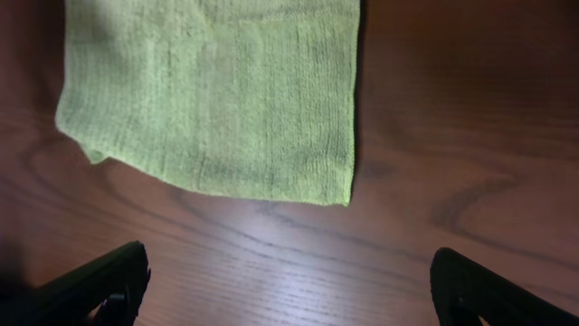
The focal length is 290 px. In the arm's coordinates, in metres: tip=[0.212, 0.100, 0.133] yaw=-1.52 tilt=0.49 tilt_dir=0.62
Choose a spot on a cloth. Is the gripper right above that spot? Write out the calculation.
Cloth: pixel (208, 95)
Where the gripper would land: (338, 202)
Error right in the image ≈ -0.117 m
Error up in the image ≈ 0.092 m
Image right, in the arm's axes = (cos(yaw), sin(yaw)) = (cos(-1.52), sin(-1.52)) = (0.051, -0.999)
Image up, in the arm's axes = (-sin(yaw), cos(yaw)) = (0.999, 0.051)
Move = error right × image right + error up × image up = -0.117 × (0.051, -0.999) + 0.092 × (0.999, 0.051) = (0.086, 0.122) m
Goal = tip + move = (0.212, 0.100) + (0.086, 0.122) = (0.298, 0.222) m
Distance to move = √(0.086² + 0.122²) = 0.149 m
Lined up (within 0.02 m)? 0.149 ≥ 0.02, so no
